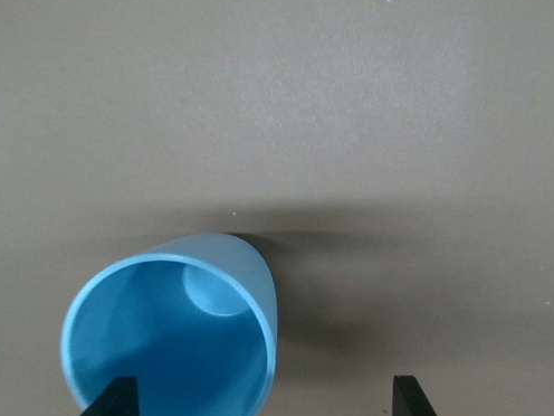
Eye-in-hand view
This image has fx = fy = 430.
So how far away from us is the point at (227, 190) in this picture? 25.7 cm
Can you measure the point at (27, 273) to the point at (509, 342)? 30.3 cm
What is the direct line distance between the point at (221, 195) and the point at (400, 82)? 12.1 cm
